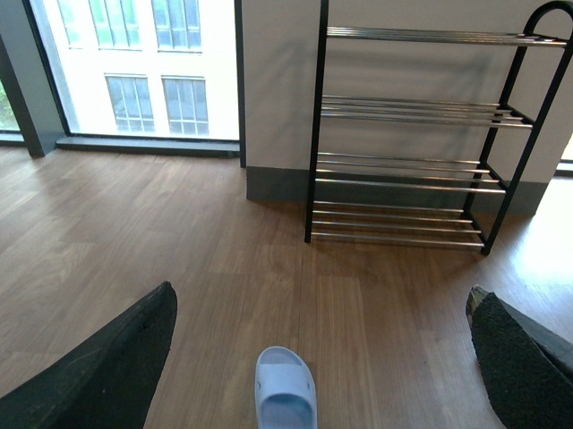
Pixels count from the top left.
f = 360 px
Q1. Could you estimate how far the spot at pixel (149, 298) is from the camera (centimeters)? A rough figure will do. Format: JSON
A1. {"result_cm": 9}

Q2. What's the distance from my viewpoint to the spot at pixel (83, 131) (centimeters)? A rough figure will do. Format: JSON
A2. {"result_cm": 174}

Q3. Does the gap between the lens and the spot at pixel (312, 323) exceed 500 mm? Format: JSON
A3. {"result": true}

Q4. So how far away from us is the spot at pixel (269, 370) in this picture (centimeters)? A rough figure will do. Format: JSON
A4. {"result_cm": 58}

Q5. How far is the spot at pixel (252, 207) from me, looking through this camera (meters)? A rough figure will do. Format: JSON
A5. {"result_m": 1.16}

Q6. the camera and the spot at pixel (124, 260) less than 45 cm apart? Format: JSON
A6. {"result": false}

